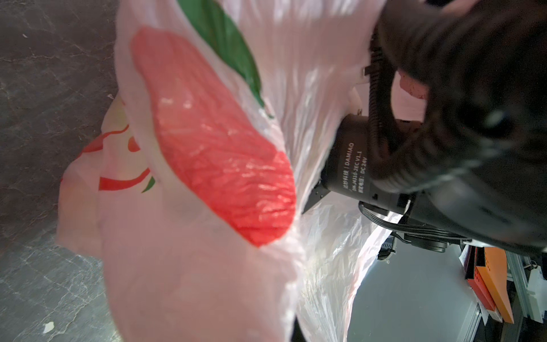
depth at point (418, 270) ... 470 mm
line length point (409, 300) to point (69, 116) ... 668 mm
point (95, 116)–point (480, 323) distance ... 1063 mm
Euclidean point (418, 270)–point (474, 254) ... 276 mm
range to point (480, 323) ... 603 mm
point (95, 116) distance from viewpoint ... 207 mm
